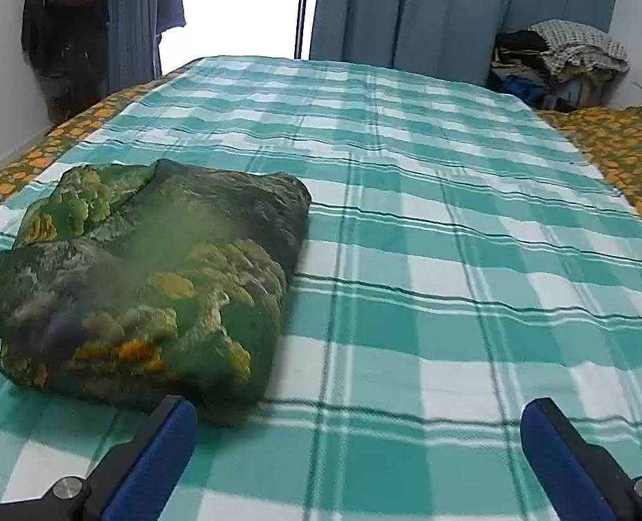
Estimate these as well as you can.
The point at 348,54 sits 216 centimeters from the camera.
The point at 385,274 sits 51 centimeters from the camera.
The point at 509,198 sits 74 centimeters from the camera.
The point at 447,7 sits 187 centimeters from the camera.
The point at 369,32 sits 208 centimeters from the camera.
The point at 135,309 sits 29 centimeters from the camera.
